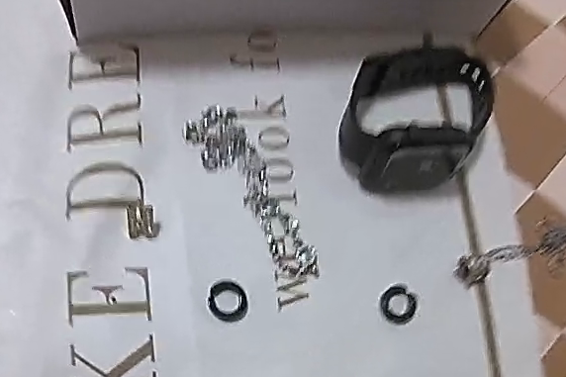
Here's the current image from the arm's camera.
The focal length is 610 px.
[request] Which side of the frame should the arm head for if it wants to touch the black smartwatch: right or left?
[reply] Right
[request] Is the black smartwatch neither left of the centre nor in the exact middle of the photo?
[reply] Yes
